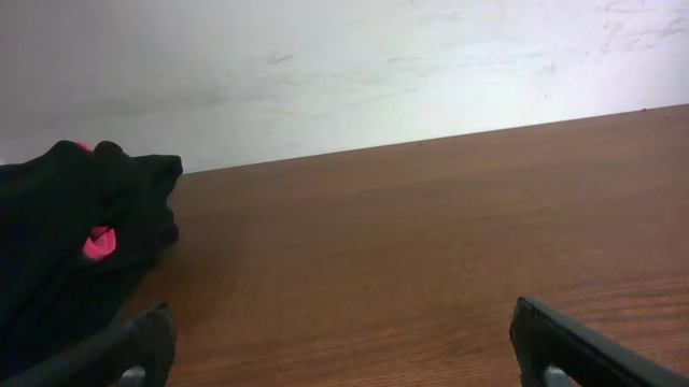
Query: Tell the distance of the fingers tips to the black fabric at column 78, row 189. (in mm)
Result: 279
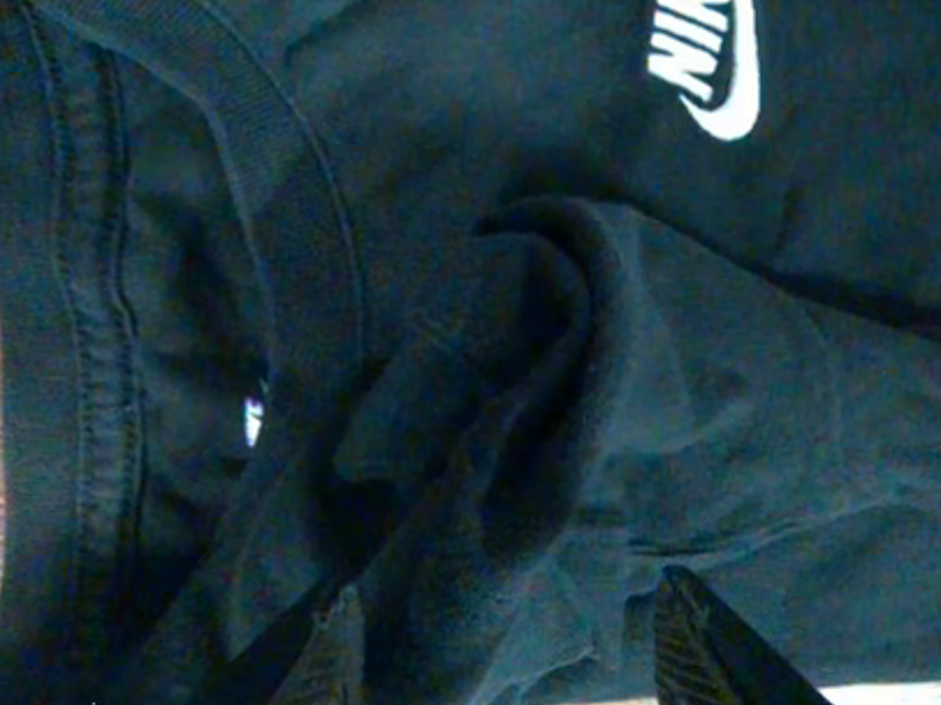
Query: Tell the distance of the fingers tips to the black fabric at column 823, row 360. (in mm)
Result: 94
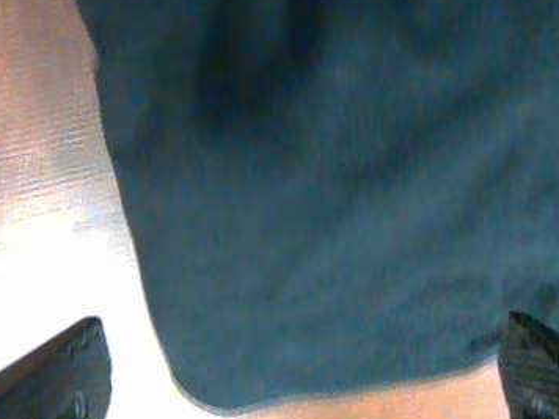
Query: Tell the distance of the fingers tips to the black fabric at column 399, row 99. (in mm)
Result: 100
